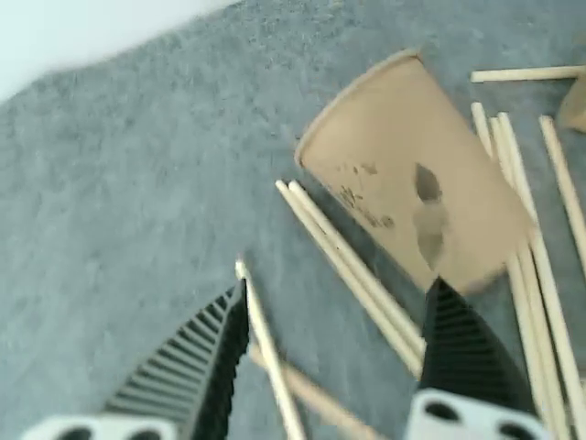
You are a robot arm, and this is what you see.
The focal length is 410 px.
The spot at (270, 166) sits 0.23 metres from the camera.
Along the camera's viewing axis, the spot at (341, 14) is 0.25 metres out.
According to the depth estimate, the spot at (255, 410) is 0.20 metres from the camera.
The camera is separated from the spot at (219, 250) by 0.22 metres.
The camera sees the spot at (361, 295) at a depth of 0.20 metres.
